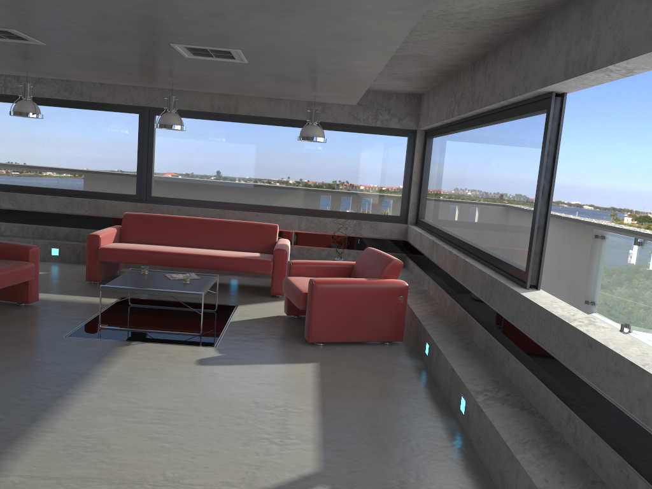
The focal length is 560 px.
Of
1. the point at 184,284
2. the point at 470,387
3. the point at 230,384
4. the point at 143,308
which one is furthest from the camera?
the point at 143,308

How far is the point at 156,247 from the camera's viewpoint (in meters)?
7.56

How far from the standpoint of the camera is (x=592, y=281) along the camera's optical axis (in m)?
7.93

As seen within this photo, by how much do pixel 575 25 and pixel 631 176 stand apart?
1618 cm

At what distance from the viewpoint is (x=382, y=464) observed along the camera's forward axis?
3460mm

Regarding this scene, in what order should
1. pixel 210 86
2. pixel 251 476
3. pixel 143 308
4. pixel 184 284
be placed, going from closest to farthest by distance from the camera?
pixel 251 476
pixel 184 284
pixel 143 308
pixel 210 86

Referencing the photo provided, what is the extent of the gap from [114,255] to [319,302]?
3.19 m

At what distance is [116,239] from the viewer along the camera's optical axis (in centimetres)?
790

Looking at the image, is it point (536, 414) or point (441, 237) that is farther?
point (441, 237)

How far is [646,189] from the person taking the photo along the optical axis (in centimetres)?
1751

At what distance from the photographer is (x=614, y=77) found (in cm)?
347

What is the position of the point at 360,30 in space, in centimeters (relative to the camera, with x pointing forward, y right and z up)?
(357, 22, 135)

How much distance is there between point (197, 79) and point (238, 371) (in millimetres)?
3494

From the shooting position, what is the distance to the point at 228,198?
9025mm

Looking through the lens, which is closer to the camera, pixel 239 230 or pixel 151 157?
pixel 239 230

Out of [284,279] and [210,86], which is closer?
[284,279]

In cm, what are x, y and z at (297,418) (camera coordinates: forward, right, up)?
(399, -20, -123)

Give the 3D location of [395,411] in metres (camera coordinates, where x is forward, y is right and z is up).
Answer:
(4.24, 0.52, -1.26)

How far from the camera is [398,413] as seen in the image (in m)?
4.21

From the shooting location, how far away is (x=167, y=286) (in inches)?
229

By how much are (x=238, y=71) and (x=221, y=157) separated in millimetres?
3393

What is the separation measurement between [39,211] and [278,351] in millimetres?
5519

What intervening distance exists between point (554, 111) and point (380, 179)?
4.91 metres
